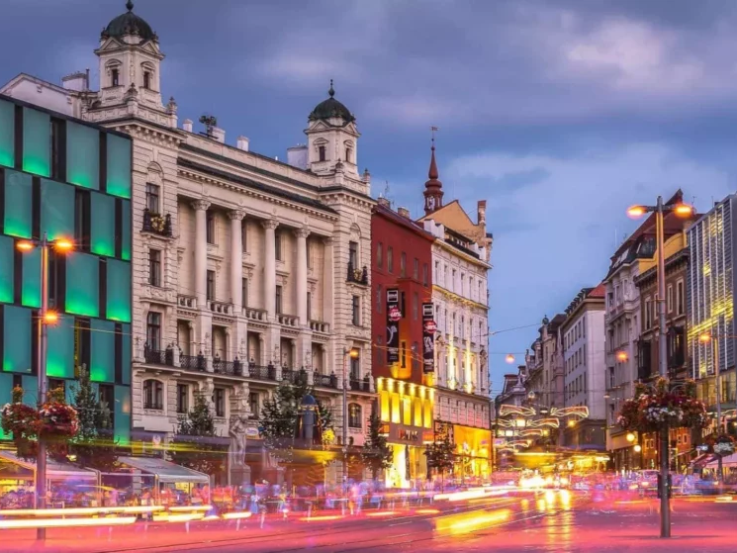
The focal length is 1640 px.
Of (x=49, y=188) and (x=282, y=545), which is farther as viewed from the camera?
(x=49, y=188)

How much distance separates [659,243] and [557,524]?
33.1 feet

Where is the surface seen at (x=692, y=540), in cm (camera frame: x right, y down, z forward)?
(722, 587, 3661)

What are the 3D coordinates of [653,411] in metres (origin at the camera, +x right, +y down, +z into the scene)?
(6.98, 3.29, 40.29)

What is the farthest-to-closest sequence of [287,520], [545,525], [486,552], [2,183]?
[2,183] > [287,520] > [545,525] > [486,552]

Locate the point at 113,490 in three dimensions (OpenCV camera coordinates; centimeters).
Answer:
(-1081, 905, 6956)

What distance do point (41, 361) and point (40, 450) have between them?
2881mm

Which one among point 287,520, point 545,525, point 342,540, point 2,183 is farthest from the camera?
point 2,183

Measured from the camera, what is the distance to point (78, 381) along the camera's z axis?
77.0 meters

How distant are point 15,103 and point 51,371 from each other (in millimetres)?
12733

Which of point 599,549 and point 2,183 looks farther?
point 2,183

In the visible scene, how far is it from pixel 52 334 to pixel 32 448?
33806mm

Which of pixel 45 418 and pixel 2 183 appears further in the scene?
pixel 2 183

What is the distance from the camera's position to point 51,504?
191ft

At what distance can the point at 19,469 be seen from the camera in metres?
67.9

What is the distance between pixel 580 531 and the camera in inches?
1662

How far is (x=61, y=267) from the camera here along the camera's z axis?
79.3 m

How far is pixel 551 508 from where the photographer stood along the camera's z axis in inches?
2554

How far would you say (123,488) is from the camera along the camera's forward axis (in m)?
74.0

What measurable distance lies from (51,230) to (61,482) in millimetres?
15082

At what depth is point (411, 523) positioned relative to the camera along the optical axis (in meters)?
50.8

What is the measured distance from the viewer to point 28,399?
76.6 metres

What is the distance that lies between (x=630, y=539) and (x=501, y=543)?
326cm
